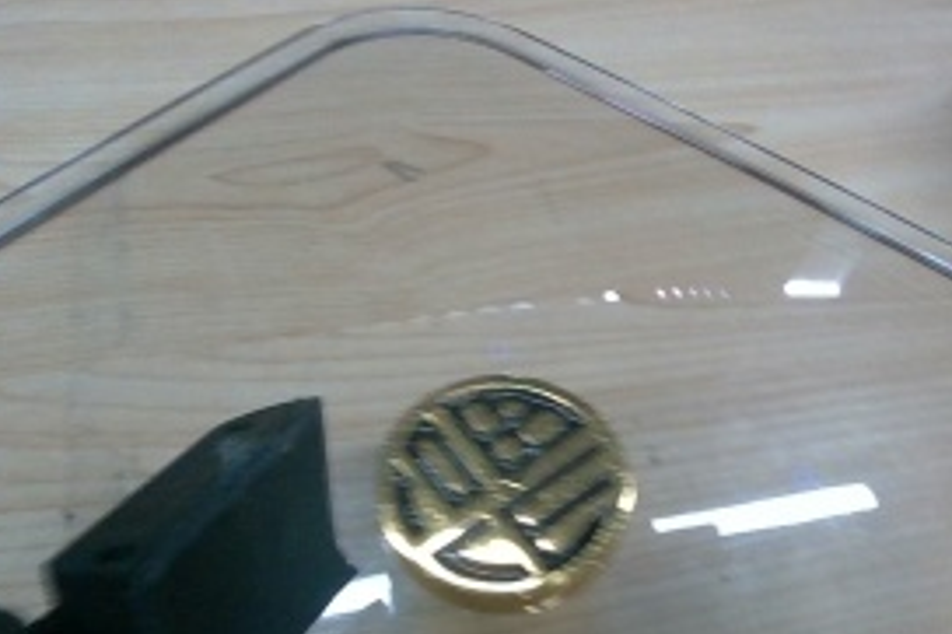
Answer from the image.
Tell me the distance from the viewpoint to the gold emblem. 9.9 cm
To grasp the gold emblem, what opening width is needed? 3.2 cm
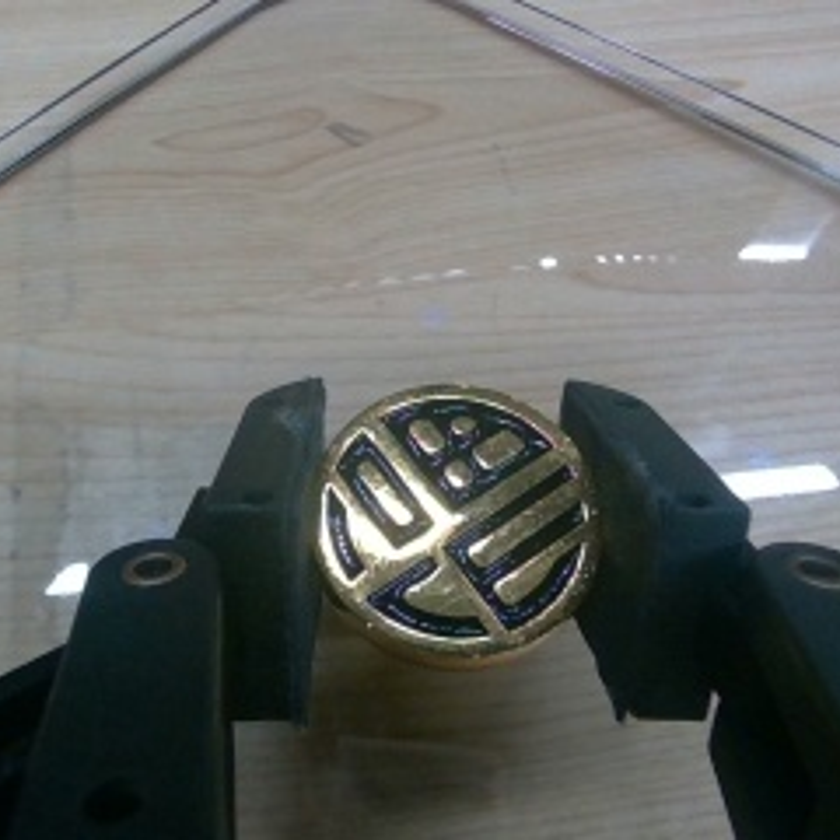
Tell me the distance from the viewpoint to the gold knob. 7.5 cm
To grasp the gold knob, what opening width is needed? 2.7 cm
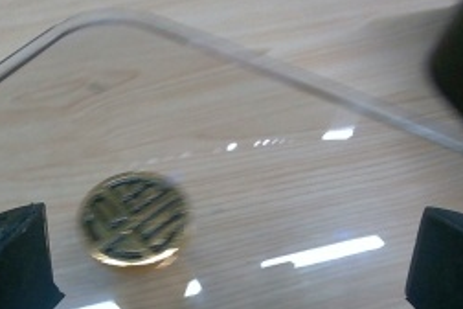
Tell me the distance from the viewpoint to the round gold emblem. 11.8 cm
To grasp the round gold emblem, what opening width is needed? 3.2 cm
